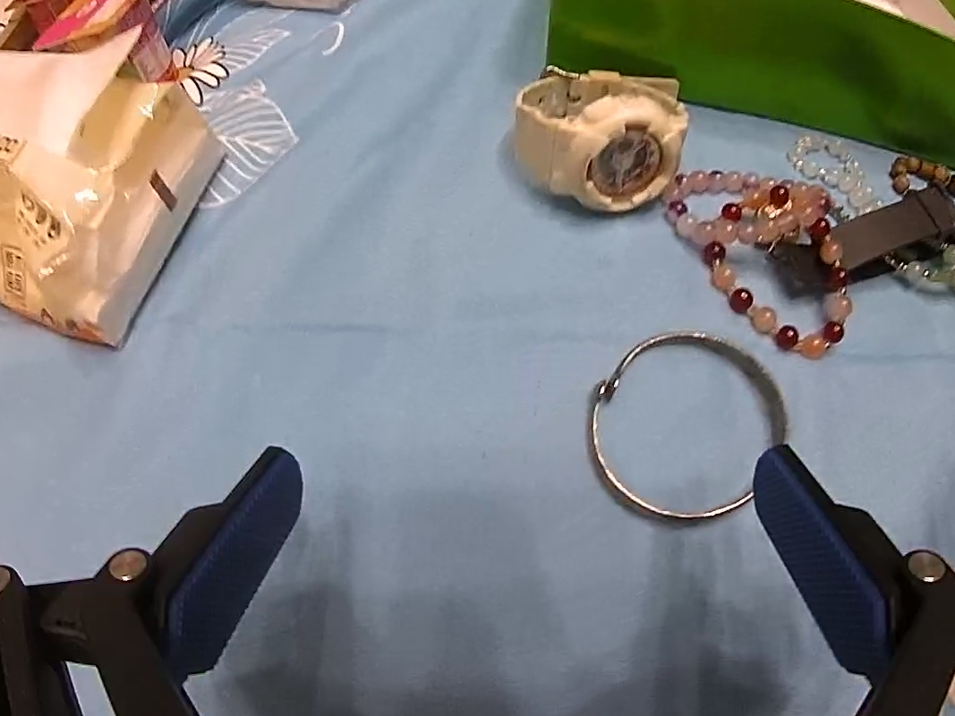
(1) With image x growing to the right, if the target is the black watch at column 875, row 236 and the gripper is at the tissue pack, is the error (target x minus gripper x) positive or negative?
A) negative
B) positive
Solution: B
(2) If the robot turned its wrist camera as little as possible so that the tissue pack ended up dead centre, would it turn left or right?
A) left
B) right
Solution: A
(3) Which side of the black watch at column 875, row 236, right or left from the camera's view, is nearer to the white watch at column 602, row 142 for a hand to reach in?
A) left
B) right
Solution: A
